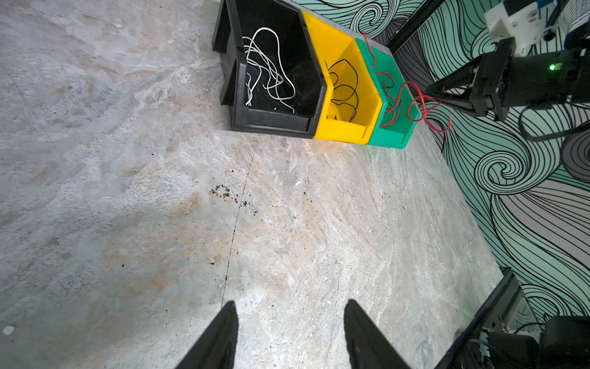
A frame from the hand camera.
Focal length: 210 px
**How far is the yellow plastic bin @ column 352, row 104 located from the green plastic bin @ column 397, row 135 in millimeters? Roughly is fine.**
115 mm

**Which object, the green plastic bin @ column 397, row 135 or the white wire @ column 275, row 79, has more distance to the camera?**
The green plastic bin

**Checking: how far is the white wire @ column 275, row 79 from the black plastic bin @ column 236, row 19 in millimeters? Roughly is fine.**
115 mm

